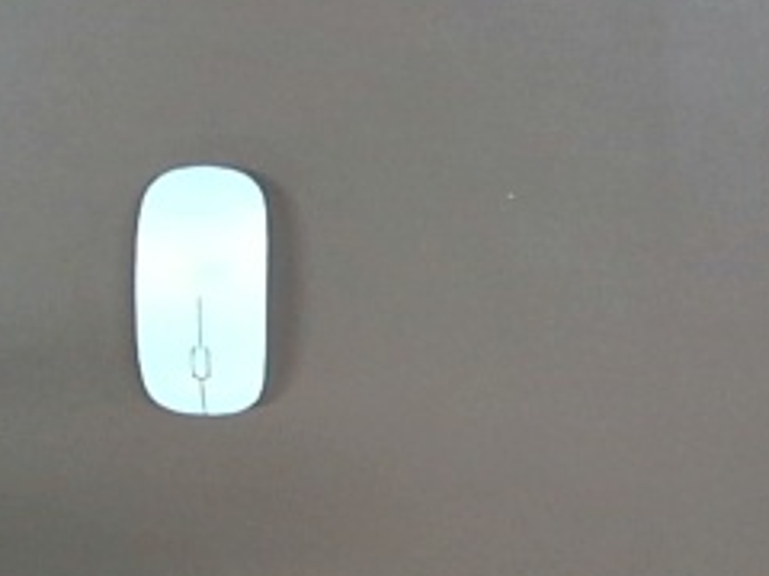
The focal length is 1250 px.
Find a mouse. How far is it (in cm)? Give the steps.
Position in the image: (203, 228)
Edges: (201, 164), (201, 414)
Span in the image = 414 - 164 = 250 px
Actual span ≈ 11.4 cm
Depth = focal length * actual span / span in the image = 1250 * 11.4 / 250 = 57.0 cm
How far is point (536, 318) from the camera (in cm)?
56.8
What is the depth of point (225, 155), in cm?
55.7
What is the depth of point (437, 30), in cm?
55.2
